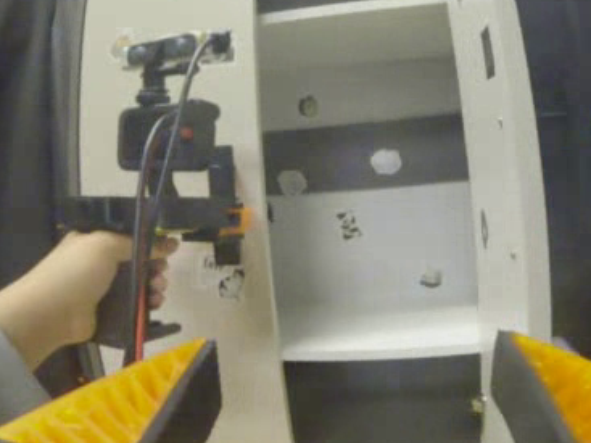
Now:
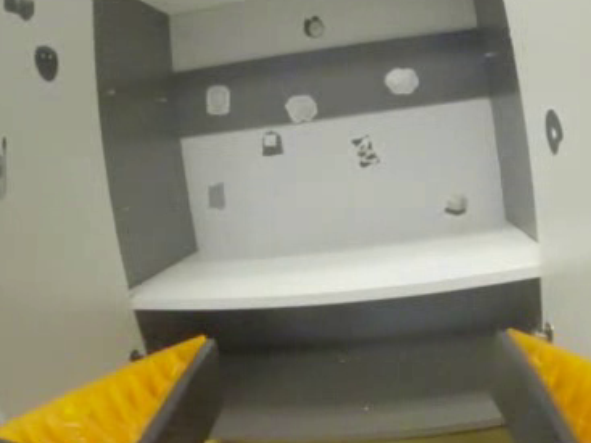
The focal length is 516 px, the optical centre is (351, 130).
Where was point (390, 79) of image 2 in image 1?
[375, 159]
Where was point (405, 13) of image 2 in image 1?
[393, 96]
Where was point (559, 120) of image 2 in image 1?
[486, 219]
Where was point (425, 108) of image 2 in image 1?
[407, 188]
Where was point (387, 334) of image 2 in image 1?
[360, 393]
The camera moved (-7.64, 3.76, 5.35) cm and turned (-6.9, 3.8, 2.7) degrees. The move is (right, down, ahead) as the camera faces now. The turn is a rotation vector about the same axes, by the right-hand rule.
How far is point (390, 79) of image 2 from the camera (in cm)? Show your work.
Same point in image 1: (375, 159)
Lens distortion: too large to triangulate
Estimated depth ≈ 80.5 cm
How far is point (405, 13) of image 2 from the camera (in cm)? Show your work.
Same point in image 1: (393, 96)
Lens distortion: too large to triangulate
Estimated depth ≈ 79.8 cm
